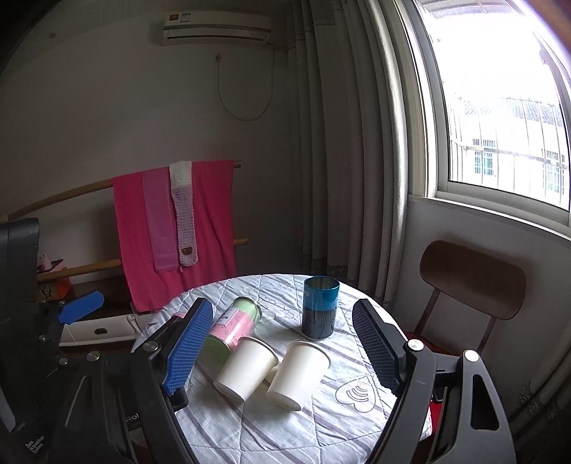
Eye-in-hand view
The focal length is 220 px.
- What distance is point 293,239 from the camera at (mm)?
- 1761 mm
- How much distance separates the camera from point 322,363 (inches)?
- 10.8 in
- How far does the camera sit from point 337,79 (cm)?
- 90.5 cm
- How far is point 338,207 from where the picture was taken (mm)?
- 1178 mm
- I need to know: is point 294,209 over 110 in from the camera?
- Nope
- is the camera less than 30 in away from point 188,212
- Nope
